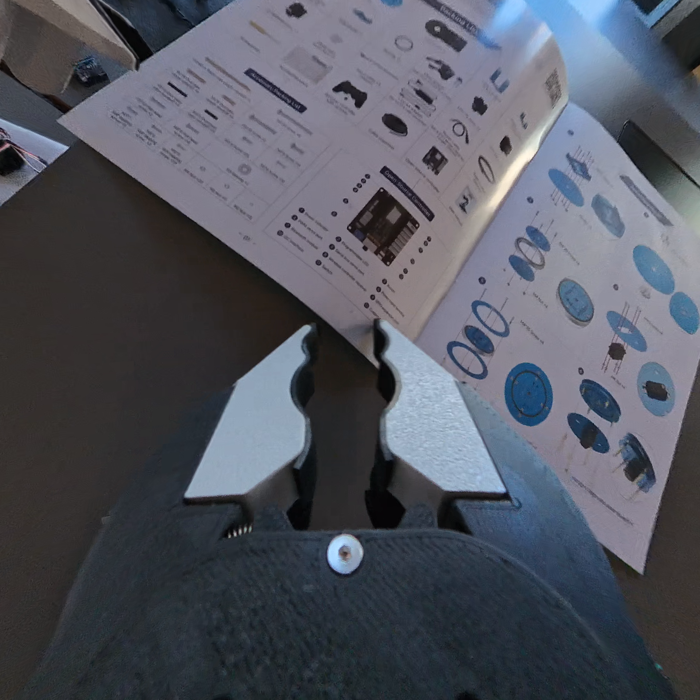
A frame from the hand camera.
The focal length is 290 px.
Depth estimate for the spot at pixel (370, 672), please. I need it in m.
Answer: 0.039 m.
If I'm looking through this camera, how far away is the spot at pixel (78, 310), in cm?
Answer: 12.9 cm.
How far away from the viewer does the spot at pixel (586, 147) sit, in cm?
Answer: 23.7 cm.
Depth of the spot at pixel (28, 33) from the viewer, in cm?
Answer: 15.3 cm.
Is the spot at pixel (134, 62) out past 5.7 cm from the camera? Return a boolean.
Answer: True
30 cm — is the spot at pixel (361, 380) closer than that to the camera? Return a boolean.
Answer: True
